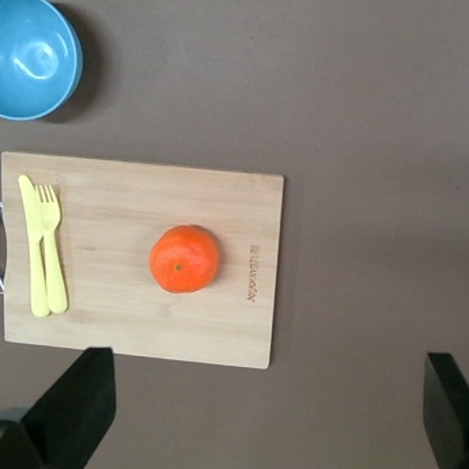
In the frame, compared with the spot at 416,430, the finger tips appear higher.
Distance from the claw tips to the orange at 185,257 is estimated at 16.5 inches.
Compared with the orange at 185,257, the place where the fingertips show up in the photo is lower.
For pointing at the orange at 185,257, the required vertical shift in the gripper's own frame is down.
